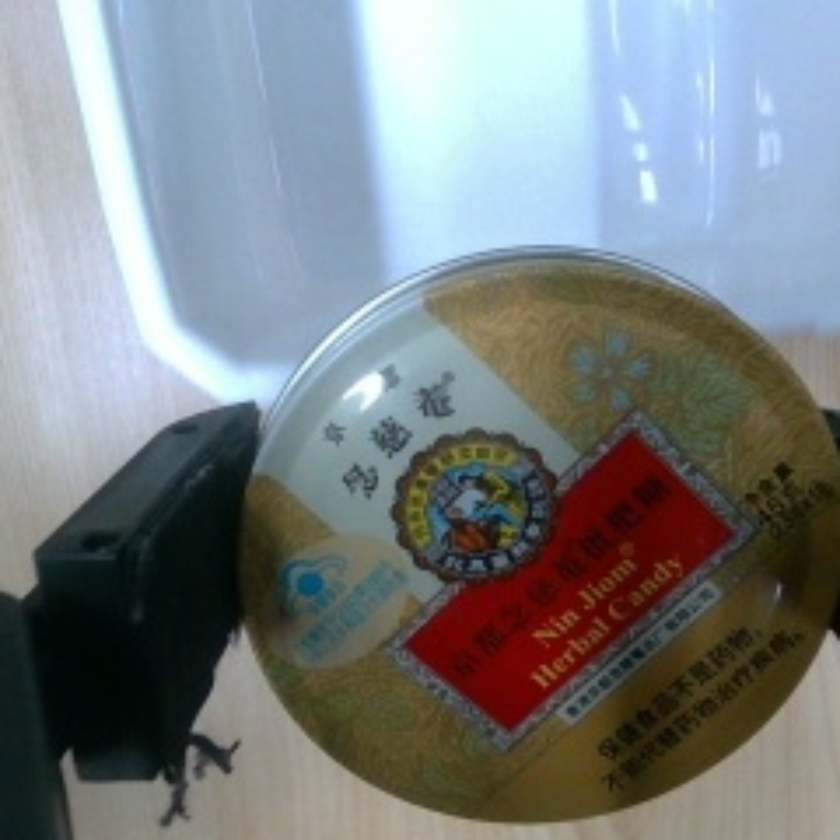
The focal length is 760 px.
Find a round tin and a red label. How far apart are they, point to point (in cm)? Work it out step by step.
Round tin: at (544, 512), depth: about 8.1 cm
Red label: at (519, 631), depth: about 8.4 cm
Gap in the image plane: about 1.4 cm
Depth gap = 8.4 - 8.1 = 0.3 cm
Distance = sqrt(gap in the image plane^2 + depth gap^2) = sqrt(1.4^2 + 0.3^2) = 1.4 cm
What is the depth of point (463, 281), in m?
0.076
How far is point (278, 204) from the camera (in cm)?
25.0
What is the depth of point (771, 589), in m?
0.085
